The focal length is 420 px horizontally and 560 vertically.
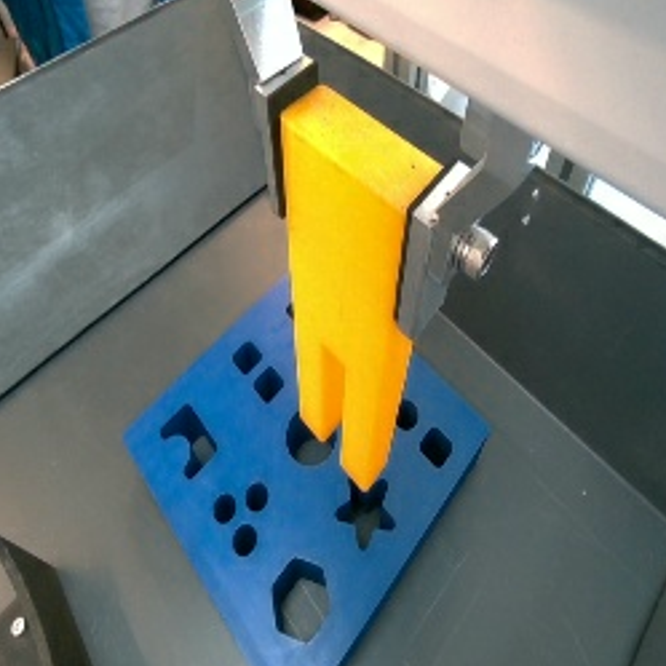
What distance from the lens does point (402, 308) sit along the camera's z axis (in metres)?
0.12

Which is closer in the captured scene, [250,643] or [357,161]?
[357,161]

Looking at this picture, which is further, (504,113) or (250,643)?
(250,643)

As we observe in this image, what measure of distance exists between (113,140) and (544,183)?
18.48 inches

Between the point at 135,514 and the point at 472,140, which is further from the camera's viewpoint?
the point at 135,514

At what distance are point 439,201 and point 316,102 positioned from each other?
5.0 centimetres

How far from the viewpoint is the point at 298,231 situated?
147 mm

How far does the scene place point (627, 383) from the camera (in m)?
0.35

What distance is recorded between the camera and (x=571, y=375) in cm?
38.3

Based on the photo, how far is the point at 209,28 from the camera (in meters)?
0.55

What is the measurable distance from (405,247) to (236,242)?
1.454 feet

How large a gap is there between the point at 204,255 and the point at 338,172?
1.432ft

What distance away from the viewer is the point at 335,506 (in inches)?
12.79

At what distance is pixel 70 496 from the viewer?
1.270ft

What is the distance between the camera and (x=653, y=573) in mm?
340

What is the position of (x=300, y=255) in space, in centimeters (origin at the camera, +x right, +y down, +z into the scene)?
(-1.2, -2.1, 15.4)

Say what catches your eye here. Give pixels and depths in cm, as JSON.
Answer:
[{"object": "blue board", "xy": [250, 488], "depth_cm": 33.6}]

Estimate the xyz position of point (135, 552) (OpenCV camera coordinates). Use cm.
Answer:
(-17.4, 14.5, 36.2)
